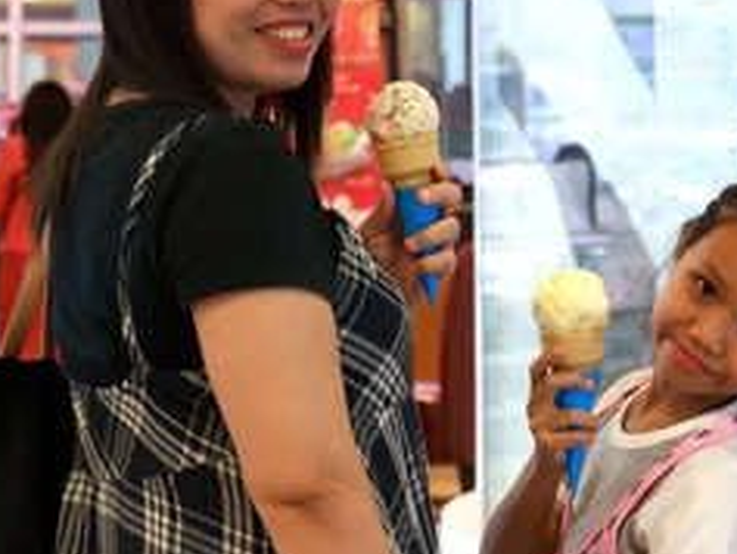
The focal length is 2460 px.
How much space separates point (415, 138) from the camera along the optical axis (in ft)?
6.98

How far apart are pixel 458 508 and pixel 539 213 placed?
132cm

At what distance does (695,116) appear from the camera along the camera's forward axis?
5.74 meters

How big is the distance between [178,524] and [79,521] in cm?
16

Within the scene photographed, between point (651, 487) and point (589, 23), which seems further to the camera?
point (589, 23)

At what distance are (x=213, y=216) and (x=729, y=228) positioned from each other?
57 centimetres

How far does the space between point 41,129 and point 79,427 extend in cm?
798

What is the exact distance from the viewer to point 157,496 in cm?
189

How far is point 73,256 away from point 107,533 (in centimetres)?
22

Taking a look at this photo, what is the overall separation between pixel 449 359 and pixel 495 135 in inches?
154

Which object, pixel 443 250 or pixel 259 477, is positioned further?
pixel 443 250

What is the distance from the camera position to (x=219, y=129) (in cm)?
181

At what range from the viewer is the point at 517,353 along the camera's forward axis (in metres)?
6.01

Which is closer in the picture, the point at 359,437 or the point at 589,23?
the point at 359,437

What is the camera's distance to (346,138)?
10795 millimetres

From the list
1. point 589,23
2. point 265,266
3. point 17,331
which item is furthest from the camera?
point 589,23

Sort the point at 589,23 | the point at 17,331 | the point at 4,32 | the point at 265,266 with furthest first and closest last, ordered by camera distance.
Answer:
the point at 4,32, the point at 589,23, the point at 17,331, the point at 265,266

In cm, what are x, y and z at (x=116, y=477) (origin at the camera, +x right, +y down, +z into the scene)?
(-19, 16, 193)

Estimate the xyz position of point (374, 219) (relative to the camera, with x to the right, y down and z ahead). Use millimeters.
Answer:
(6, -52, 2252)

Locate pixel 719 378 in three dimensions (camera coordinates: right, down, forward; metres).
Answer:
(0.30, 0.09, 2.12)

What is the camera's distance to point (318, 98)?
217 centimetres

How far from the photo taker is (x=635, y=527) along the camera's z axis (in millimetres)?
2144

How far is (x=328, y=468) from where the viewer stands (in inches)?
69.4
